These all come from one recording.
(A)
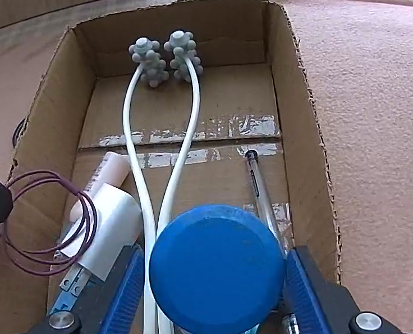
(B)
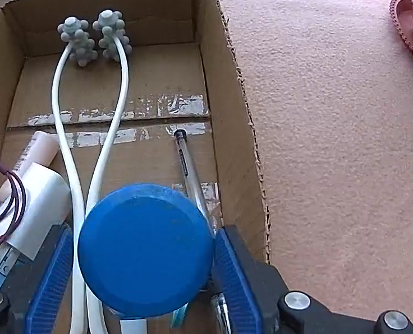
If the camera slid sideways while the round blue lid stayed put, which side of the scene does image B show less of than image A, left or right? left
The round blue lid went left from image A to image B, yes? yes
